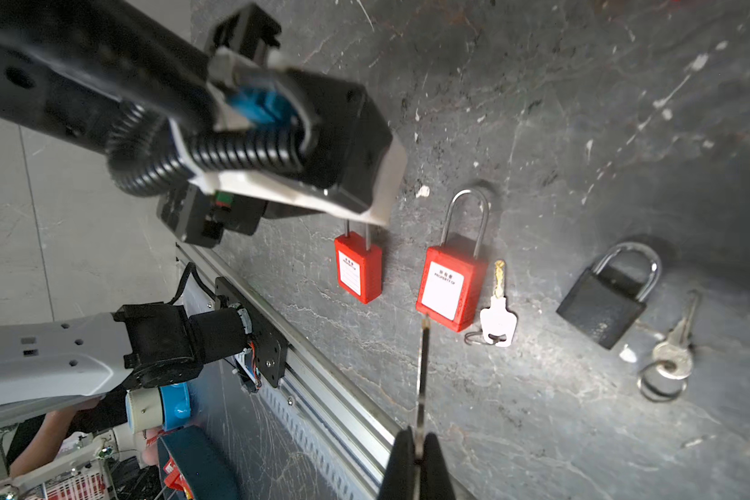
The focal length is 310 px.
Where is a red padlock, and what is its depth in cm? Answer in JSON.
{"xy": [454, 273], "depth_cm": 19.8}
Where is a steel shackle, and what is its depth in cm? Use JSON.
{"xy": [466, 191], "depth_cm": 20.1}
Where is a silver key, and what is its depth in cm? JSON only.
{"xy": [672, 354], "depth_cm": 14.8}
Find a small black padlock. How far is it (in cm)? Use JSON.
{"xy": [602, 310], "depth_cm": 15.6}
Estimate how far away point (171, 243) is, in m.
0.62
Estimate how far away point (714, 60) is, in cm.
13.0
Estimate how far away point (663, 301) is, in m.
0.15
